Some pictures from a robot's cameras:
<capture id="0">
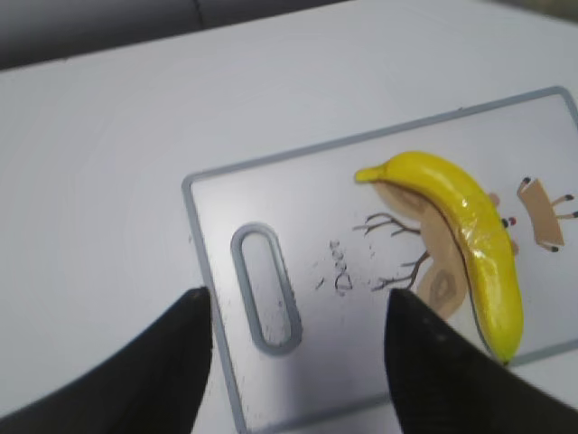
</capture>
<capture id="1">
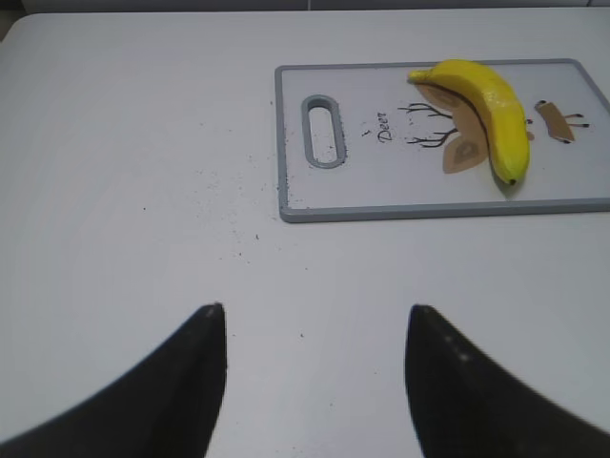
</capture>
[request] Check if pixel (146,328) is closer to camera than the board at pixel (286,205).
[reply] Yep.
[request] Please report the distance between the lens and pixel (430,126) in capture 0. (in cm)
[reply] Roughly 39.3cm.
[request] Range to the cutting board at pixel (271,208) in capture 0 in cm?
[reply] It's roughly 38.1cm from the lens.
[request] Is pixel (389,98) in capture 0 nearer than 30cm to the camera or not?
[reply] Nope.
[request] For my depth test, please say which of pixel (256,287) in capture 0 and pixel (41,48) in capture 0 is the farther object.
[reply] Pixel (41,48) in capture 0 is farther.
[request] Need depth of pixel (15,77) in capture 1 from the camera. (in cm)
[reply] 56.8cm from the camera.
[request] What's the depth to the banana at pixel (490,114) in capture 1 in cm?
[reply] That's 45.8cm.
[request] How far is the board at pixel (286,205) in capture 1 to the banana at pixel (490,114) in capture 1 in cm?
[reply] About 21.9cm apart.
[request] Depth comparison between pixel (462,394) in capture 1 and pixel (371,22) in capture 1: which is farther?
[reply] I'd go with pixel (371,22) in capture 1.
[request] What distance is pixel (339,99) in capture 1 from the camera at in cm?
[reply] Approximately 52.5cm.
